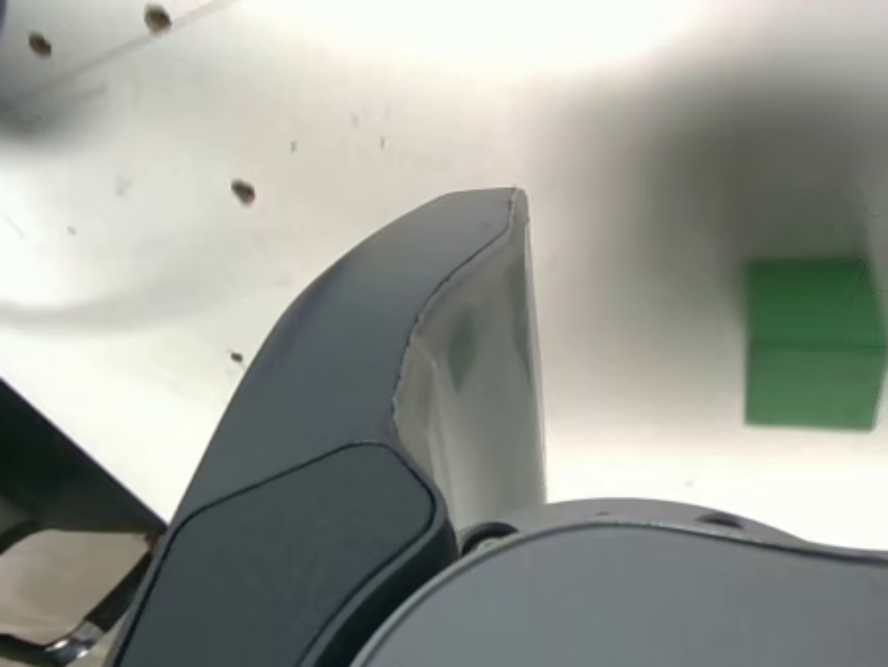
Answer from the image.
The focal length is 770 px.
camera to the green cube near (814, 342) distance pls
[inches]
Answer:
9.3 in.
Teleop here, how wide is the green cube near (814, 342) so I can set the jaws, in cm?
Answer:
4.1 cm.
